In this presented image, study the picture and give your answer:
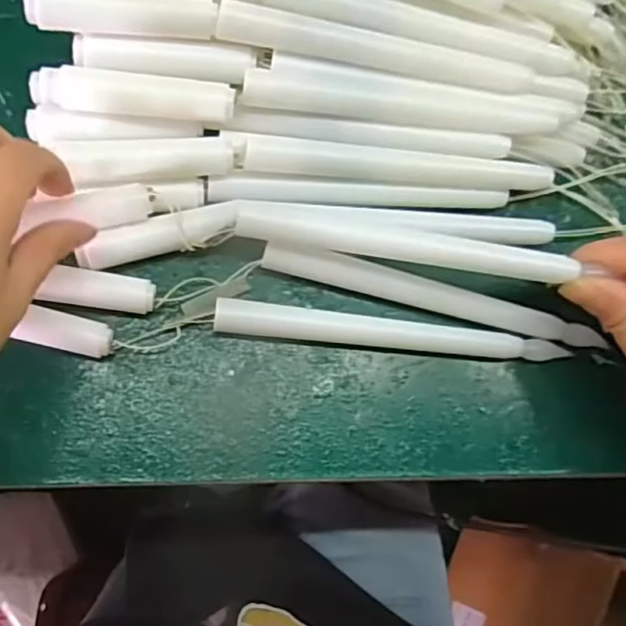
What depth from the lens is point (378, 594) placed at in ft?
1.55

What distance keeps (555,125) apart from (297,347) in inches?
6.27

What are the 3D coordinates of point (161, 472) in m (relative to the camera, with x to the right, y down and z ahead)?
(-0.076, 0.080, 0.288)

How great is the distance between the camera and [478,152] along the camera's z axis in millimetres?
335

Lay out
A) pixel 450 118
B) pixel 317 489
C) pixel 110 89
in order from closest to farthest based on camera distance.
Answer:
pixel 110 89 < pixel 450 118 < pixel 317 489

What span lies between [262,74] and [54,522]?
821mm

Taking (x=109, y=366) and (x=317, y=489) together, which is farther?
(x=317, y=489)

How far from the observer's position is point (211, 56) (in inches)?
12.09

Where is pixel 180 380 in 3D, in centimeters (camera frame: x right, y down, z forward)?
(-6.9, 3.5, 30.1)

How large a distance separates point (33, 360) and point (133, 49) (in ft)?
0.52

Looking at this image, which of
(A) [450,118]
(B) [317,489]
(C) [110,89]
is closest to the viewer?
(C) [110,89]

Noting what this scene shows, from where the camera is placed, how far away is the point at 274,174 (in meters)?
0.32

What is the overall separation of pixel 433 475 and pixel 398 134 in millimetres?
169

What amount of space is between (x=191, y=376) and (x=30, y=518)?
2.389 ft

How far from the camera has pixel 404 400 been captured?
0.32m

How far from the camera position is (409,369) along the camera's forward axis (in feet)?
1.05

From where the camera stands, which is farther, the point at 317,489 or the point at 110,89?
the point at 317,489

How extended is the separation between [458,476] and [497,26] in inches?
8.28

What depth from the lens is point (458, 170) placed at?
33.6 centimetres

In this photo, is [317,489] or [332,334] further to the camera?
[317,489]

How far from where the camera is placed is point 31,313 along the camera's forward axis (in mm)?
282

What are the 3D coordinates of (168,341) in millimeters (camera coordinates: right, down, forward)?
(-75, 16, 304)

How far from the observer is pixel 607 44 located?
35.0 cm
